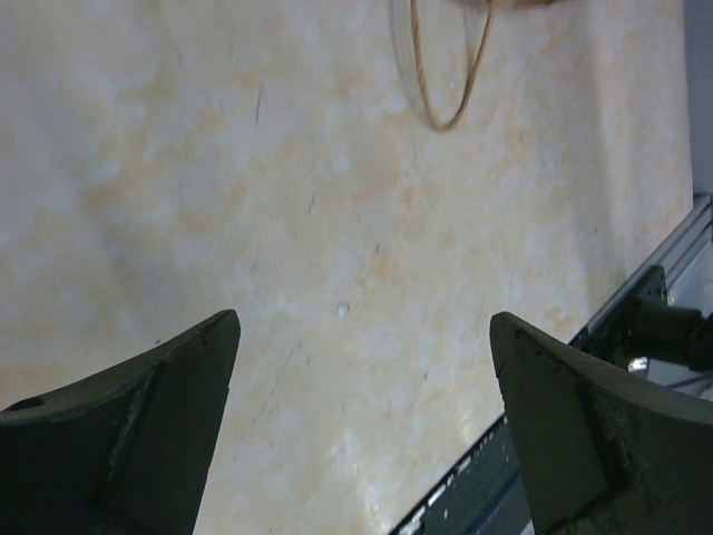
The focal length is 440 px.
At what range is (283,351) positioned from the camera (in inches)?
9.28

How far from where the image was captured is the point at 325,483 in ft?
0.86

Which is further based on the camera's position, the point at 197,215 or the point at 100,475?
the point at 197,215

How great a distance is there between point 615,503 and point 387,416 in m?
0.22

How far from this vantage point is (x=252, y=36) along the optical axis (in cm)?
21.0

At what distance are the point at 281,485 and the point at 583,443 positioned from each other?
20.0 centimetres

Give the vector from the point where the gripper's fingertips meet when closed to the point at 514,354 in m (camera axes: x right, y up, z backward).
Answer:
(0.043, -0.006, 0.024)

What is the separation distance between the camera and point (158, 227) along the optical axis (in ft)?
0.63

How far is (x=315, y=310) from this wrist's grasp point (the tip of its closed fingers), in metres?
0.10

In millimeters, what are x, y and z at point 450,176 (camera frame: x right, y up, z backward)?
(62, 64, -303)

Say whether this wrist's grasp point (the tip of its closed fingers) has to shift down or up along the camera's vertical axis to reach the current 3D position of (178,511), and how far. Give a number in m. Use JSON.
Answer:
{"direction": "down", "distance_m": 0.039}

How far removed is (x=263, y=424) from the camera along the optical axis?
23.3 centimetres

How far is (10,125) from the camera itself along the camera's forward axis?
15.9 centimetres

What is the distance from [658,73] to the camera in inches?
19.73

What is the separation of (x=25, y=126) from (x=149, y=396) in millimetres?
135

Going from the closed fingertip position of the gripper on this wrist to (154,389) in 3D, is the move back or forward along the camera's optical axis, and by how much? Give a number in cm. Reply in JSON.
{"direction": "back", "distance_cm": 5.8}

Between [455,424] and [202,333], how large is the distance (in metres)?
0.26

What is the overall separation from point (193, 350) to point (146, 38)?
0.15m

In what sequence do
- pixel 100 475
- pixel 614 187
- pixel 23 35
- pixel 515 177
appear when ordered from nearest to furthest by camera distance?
pixel 100 475 < pixel 23 35 < pixel 515 177 < pixel 614 187

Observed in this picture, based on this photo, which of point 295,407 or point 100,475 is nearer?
point 100,475

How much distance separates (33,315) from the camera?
0.550ft

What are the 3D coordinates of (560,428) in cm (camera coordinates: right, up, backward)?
(4.4, -3.6, -9.6)

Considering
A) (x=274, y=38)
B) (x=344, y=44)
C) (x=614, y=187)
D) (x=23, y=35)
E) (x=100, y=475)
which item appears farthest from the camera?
(x=614, y=187)

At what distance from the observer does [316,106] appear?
0.23 meters

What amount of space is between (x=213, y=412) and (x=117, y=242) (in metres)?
0.10

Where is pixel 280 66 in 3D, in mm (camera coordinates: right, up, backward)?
(-42, 102, -219)
